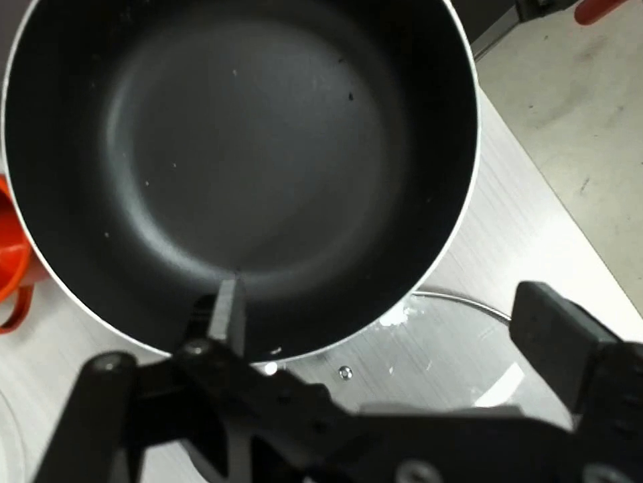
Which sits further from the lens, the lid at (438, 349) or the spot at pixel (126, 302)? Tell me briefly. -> Probably the lid at (438, 349).
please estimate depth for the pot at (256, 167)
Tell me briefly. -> Close to 13.9 in.
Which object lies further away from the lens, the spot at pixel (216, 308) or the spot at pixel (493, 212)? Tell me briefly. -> My answer is the spot at pixel (493, 212).
